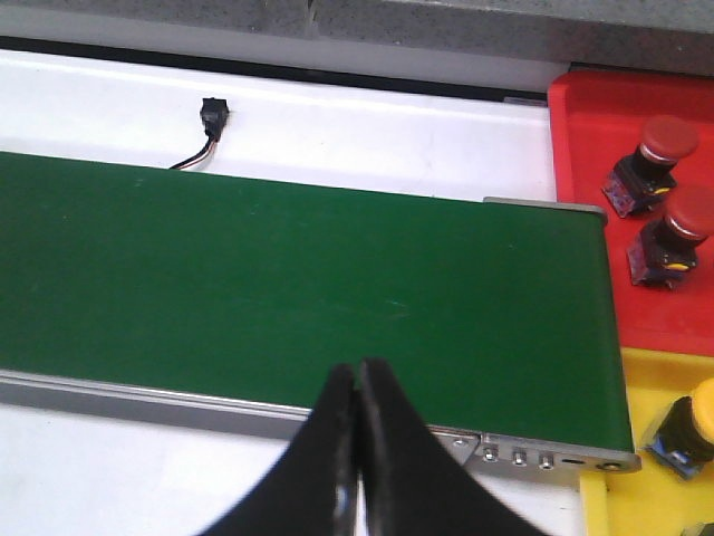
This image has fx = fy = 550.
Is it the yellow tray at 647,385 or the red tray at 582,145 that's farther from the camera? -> The red tray
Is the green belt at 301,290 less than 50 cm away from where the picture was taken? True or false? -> True
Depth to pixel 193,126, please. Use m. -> 0.485 m
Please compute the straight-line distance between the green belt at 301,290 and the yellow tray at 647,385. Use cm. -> 23.1 cm
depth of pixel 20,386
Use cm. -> 30.7 cm
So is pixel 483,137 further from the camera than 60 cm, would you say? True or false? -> False
